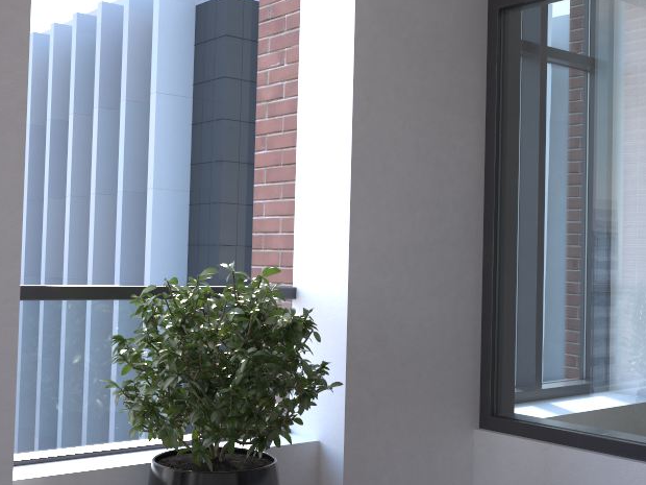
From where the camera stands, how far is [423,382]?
3.85 meters

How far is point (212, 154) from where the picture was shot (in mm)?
64436

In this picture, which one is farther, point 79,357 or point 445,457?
point 445,457

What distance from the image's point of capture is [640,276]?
3.52m

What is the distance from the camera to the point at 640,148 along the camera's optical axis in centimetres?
354

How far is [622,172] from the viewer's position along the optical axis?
11.8 feet

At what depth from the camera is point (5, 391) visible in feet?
8.97

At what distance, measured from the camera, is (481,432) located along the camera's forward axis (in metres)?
4.02

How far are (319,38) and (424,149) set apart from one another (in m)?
0.63

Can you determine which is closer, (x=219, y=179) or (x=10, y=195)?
(x=10, y=195)

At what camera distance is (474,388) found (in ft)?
13.3

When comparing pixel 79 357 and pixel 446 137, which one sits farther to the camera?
pixel 446 137

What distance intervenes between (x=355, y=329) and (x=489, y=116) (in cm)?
118

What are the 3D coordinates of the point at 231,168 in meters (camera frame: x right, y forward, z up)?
(-6.32, 63.92, 5.13)

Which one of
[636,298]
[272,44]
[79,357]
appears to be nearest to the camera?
[79,357]

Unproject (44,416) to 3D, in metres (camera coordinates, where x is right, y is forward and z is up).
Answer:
(-0.95, 3.17, -0.60)

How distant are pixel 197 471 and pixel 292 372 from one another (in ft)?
1.42

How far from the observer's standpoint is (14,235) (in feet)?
9.02

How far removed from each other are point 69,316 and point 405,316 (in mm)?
1349

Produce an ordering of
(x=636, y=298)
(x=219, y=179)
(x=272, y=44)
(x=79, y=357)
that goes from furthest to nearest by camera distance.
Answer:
(x=219, y=179)
(x=272, y=44)
(x=636, y=298)
(x=79, y=357)

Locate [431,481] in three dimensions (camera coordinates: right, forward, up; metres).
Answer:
(0.46, 3.88, -1.00)

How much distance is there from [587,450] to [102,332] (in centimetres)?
192

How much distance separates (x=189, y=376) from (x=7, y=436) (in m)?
0.56
